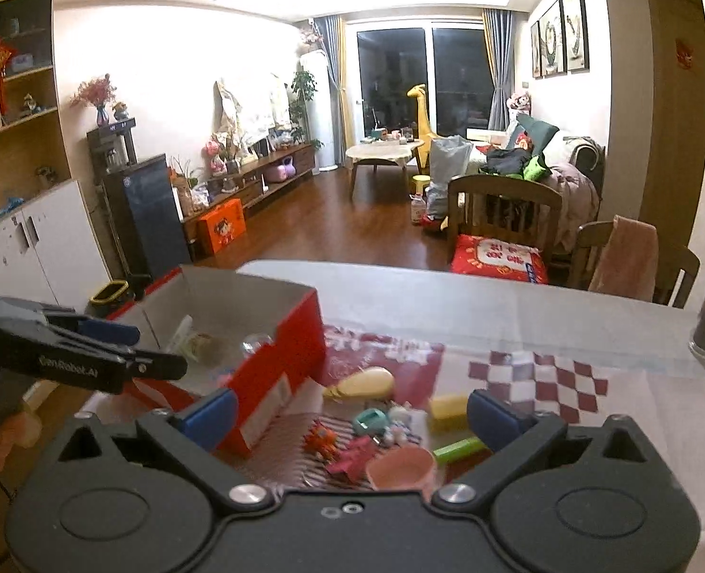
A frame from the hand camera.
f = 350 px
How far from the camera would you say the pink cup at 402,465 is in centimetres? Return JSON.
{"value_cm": 32}
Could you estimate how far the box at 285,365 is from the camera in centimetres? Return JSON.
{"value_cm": 41}
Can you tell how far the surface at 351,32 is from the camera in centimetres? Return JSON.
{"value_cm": 406}
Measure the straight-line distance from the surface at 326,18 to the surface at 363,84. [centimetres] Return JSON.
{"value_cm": 115}
